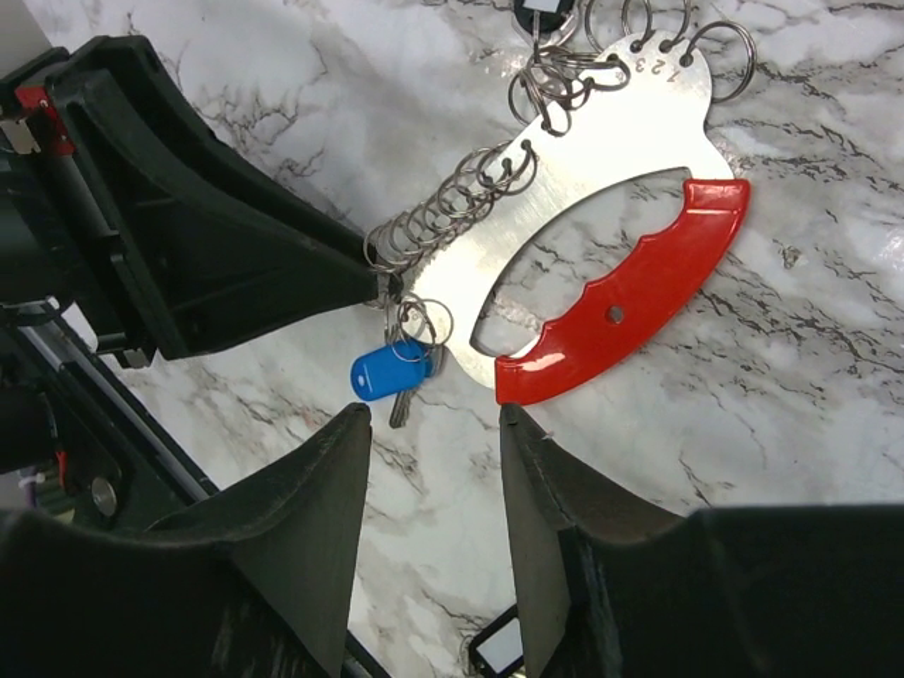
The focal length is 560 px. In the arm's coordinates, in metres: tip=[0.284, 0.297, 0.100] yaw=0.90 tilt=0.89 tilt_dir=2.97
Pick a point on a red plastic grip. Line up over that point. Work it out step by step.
Red plastic grip: at (622, 304)
Going straight down, the gripper lands at: (542, 370)
Offset right in the image ≈ 0.030 m
Offset up in the image ≈ 0.026 m
Image right, in the arm's axes = (cos(yaw), sin(yaw)) = (cos(0.90), sin(0.90)) = (0.622, 0.783)
Image up, in the arm's axes = (-sin(yaw), cos(yaw)) = (-0.783, 0.622)
Move = offset right × image right + offset up × image up = 0.030 × (0.622, 0.783) + 0.026 × (-0.783, 0.622) = (-0.002, 0.040) m
Target = tip + move = (0.284, 0.297) + (-0.002, 0.040) = (0.282, 0.337) m
Distance to move = √((-0.002)² + 0.040²) = 0.040 m
Lined up before moving (within 0.02 m)? 0.040 ≥ 0.02, so no
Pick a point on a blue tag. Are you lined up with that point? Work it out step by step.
Blue tag: at (386, 375)
Going straight down, the gripper lands at: (542, 370)
Offset right in the image ≈ -0.076 m
Offset up in the image ≈ -0.008 m
Image right, in the arm's axes = (cos(yaw), sin(yaw)) = (cos(0.90), sin(0.90)) = (0.622, 0.783)
Image up, in the arm's axes = (-sin(yaw), cos(yaw)) = (-0.783, 0.622)
Move = offset right × image right + offset up × image up = -0.076 × (0.622, 0.783) + (-0.008) × (-0.783, 0.622) = (-0.041, -0.064) m
Target = tip + move = (0.284, 0.297) + (-0.041, -0.064) = (0.243, 0.233) m
Distance to move = √((-0.041)² + (-0.064)²) = 0.076 m
Lined up (within 0.02 m)? 0.076 ≥ 0.02, so no
